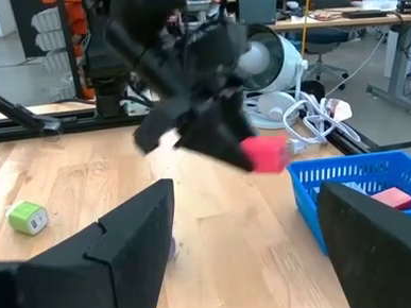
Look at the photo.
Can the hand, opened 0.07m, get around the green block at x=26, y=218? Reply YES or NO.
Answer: YES
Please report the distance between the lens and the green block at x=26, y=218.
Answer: Around 39.4cm.
